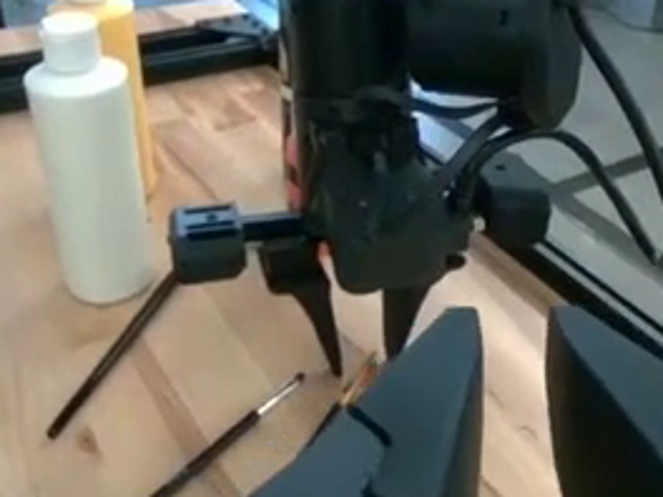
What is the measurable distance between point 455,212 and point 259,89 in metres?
0.421

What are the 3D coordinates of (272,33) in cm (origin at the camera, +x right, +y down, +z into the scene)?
(-5.3, -20.4, 77.9)

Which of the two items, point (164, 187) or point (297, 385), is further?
point (164, 187)

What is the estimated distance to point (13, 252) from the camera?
1.776 feet

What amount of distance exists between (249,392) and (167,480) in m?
0.064

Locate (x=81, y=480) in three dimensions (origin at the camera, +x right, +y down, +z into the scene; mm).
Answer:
(-111, 105, 397)

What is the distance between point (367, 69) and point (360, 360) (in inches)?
6.82

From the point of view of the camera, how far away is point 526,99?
1.068ft

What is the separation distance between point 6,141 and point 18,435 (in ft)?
1.002

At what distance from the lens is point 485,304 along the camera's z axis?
494mm

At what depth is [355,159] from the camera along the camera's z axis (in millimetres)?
367

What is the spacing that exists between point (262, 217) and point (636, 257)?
5.706 feet

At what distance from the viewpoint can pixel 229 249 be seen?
0.385m

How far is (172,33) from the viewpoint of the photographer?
0.792 m

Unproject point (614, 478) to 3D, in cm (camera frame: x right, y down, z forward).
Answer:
(2.8, 2.3, 7.9)

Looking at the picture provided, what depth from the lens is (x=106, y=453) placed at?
1.347ft

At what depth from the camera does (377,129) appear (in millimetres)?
364

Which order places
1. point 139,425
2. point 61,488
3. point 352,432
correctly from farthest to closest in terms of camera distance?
point 139,425 → point 61,488 → point 352,432

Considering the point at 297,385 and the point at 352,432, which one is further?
the point at 297,385

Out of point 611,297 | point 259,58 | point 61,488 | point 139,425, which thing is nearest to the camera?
point 61,488

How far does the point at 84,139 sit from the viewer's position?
438mm

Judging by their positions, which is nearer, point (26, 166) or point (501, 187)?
point (501, 187)

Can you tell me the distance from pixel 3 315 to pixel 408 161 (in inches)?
10.29
